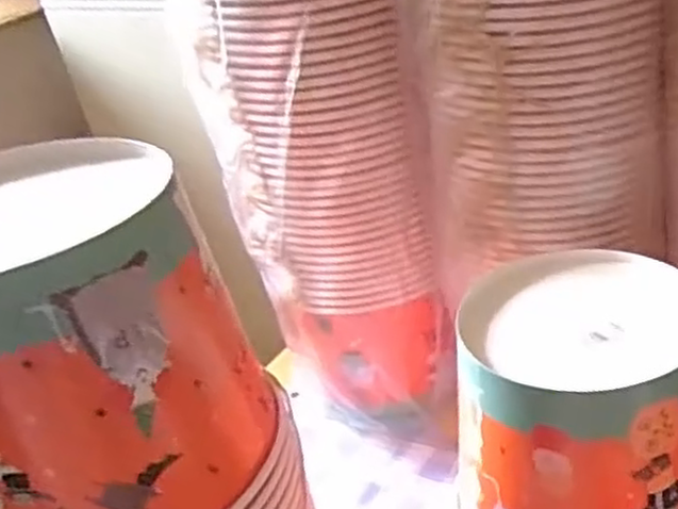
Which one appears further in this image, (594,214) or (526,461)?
(594,214)

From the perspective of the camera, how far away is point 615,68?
42.9 centimetres

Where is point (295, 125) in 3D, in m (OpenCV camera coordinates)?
(-0.026, -0.087, 0.541)

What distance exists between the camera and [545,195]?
47.2cm

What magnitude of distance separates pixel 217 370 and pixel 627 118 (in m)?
0.27

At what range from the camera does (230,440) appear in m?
0.35

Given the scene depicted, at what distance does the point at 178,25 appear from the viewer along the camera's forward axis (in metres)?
0.58

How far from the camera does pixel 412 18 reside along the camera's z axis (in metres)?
0.47

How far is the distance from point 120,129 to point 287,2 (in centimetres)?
71.2

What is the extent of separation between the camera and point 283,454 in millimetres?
385

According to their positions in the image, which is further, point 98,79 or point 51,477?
point 98,79

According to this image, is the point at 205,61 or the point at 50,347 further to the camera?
the point at 205,61

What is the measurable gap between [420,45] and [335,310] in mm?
226

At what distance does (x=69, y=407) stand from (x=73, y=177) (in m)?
0.12

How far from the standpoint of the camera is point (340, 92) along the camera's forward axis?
534 mm

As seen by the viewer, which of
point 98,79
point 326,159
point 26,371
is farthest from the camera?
point 98,79

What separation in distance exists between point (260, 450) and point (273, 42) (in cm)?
27.6

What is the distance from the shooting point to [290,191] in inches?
22.33

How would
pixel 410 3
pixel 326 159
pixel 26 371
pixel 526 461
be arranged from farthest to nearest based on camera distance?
pixel 326 159 > pixel 410 3 > pixel 526 461 > pixel 26 371

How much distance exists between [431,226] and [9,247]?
10.84 inches

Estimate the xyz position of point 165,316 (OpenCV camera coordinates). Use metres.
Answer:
(-0.064, 0.024, 0.315)

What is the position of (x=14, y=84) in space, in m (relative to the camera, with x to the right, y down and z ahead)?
(-0.442, -0.236, 1.192)

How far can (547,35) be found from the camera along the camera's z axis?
0.43 metres
